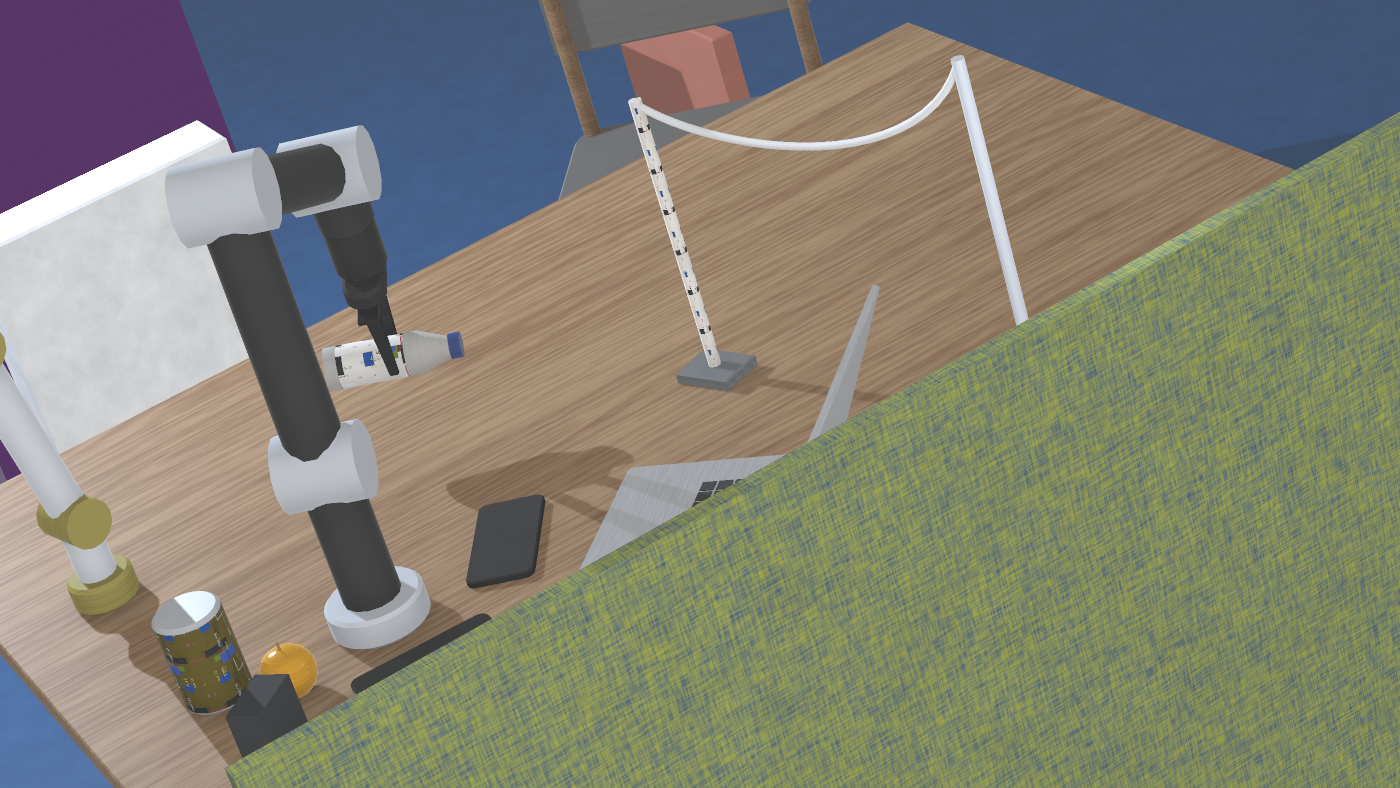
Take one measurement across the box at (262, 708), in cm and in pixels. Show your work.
Real size ≈ 7.6 cm
Endpoints: (230, 727), (294, 691)
Apparent size = √((294 − 230)² + (727 − 691)²) = 73 px
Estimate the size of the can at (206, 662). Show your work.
Real size ≈ 12.5 cm
Endpoints: (178, 596), (226, 709)
Apparent size = √((226 − 178)² + (709 − 596)²) = 123 px
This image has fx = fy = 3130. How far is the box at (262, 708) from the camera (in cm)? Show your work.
Distance = focal length × real size / apparent size = 3130 × 7.6 / 73 = 325.9 cm
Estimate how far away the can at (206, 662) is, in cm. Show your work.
Distance = focal length × real size / apparent size = 3130 × 12.5 / 123 = 318.1 cm
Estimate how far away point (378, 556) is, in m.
3.233
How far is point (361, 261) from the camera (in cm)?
341.1
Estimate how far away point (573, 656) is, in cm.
262.4
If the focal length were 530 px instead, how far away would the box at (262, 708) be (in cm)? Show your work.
Distance = focal length × real size / apparent size = 530 × 7.6 / 73 = 55.2 cm
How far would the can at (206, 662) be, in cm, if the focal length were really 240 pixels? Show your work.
Distance = focal length × real size / apparent size = 240 × 12.5 / 123 = 24.4 cm
